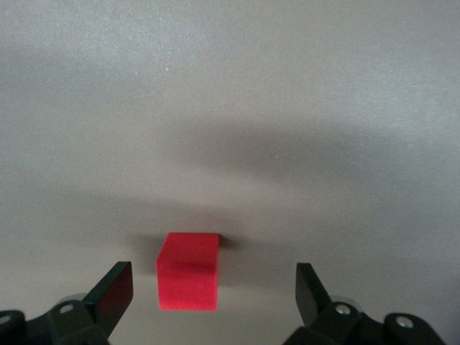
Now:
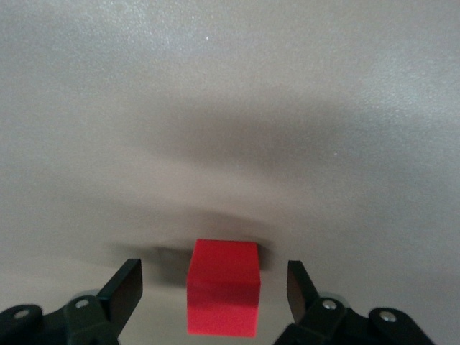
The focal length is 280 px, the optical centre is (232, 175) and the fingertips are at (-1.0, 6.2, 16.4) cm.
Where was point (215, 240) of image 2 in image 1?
[185, 230]
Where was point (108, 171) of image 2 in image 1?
[93, 177]
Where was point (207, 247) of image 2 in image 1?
[177, 235]
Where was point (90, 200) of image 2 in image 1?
[78, 201]
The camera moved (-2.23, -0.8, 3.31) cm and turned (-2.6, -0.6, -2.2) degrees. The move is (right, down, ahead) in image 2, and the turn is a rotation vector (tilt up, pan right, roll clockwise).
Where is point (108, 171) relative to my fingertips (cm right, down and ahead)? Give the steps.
In image 1: (93, 177)
Lens distortion: small
Corrected for the turn = (93, 177) rotated by (2.6, 0.6, 2.2) degrees = (97, 159)
Shift in y = 159 - 171 = -12 px
Pixels from centre = 159 - 175 = -16 px
Depth = (focal length × move down - pixels from centre × move ahead) / shift = (280 × (-0.8) - (-16) × 3.31) / (-12) = (-224 - (-52.96)) / (-12) = -171.04 / (-12) = 14.3 cm
Right of the camera = (x - centre x) × depth / focal length = (108 - 232) × 14.3 / 280 = -6.3 cm
Down from the camera = (y - centre y) × depth / focal length = (171 - 175) × 14.3 / 280 = -0.2 cm
Offset = (right, down, depth) - fingertips = (-6.3, -0.2, 14.3) - (-1.0, 6.2, 16.4) = (-5.3, -6.4, -2.1) cm
Is that point where the fingertips would close? no
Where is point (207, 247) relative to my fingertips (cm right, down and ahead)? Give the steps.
In image 1: (177, 235)
Lens distortion: small
Corrected for the turn = (177, 235) rotated by (2.6, 0.6, 2.2) degrees = (178, 220)
Shift in x = 178 - 207 = -29 px
Pixels from centre = 178 - 232 = -54 px
Depth = (focal length × move right - pixels from centre × move ahead) / shift = (280 × (-2.23) - (-54) × 3.31) / (-29) = (-624.4 - (-178.74)) / (-29) = -445.66 / (-29) = 15.4 cm
Right of the camera = (x - centre x) × depth / focal length = (207 - 232) × 15.4 / 280 = -1.4 cm
Down from the camera = (y - centre y) × depth / focal length = (247 - 175) × 15.4 / 280 = 4.0 cm
Offset = (right, down, depth) - fingertips = (-1.4, 4.0, 15.4) - (-1.0, 6.2, 16.4) = (-0.4, -2.2, -1.0) cm
Is that point where the fingertips would close? no
